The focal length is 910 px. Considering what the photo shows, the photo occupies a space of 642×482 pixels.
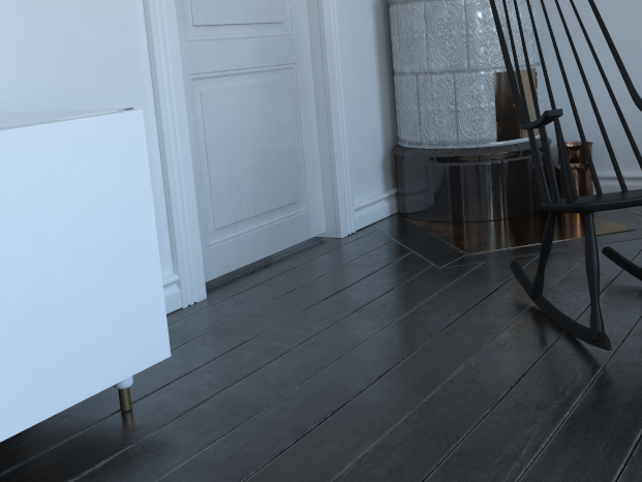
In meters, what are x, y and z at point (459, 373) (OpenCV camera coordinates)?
(0.35, 0.34, 2.33)

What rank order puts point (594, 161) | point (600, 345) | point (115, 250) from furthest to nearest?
1. point (594, 161)
2. point (600, 345)
3. point (115, 250)

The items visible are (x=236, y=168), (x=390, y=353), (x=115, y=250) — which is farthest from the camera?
(x=236, y=168)

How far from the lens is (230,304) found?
10.3 ft

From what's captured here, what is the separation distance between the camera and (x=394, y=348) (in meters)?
2.56

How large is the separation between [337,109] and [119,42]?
49.7 inches

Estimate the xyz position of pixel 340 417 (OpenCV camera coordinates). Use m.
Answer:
(0.05, 0.41, 2.14)

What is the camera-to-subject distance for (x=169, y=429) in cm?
217

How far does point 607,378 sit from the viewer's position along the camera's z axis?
2.20 m

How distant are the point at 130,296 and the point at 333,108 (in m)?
1.91

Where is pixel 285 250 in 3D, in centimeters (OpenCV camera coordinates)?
(-15, 4, 386)

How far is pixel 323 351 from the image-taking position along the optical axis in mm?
2593

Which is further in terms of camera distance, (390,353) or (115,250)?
(390,353)

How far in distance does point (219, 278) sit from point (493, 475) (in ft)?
6.16

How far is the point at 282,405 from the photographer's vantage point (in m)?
2.24

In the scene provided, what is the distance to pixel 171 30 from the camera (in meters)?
3.02

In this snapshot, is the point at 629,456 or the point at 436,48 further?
the point at 436,48

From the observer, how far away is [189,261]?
125 inches

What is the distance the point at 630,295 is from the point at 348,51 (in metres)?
1.80

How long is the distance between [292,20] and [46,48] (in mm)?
1340

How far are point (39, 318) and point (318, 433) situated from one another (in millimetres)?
648

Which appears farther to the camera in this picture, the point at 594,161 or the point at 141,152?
the point at 594,161

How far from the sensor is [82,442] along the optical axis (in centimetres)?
215
